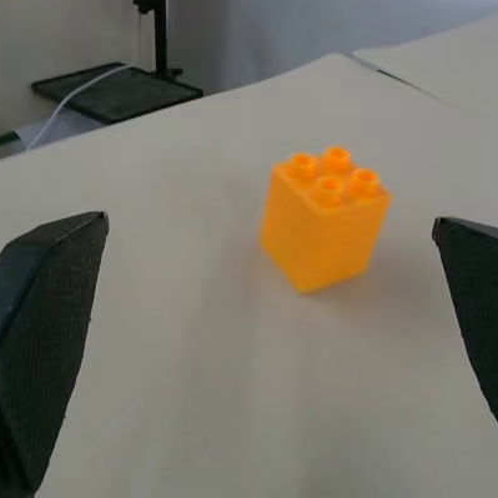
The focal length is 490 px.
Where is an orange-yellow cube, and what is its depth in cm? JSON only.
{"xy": [328, 204], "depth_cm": 18.0}
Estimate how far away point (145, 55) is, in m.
0.895
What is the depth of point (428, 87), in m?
0.413
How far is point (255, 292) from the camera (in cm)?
19.5
